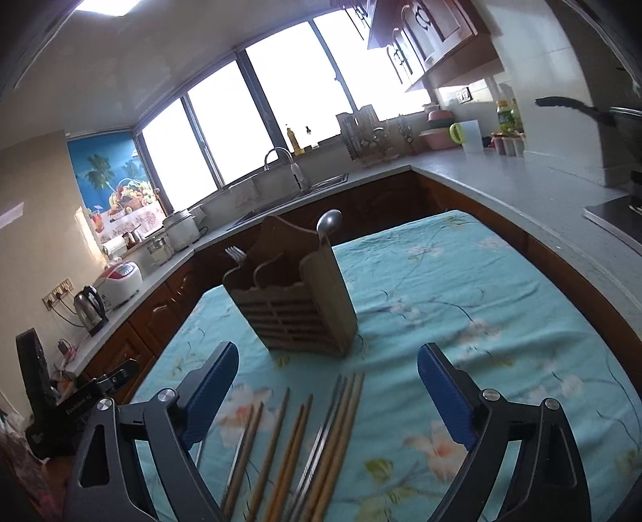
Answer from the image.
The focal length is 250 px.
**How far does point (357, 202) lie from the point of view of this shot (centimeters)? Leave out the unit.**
125.1

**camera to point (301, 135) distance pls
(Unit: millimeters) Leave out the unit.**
1628

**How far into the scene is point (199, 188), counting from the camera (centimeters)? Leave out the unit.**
200.0

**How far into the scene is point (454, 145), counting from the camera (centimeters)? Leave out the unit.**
122.0

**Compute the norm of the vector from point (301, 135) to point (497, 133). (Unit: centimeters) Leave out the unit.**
137.1

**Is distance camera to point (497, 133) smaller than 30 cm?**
no

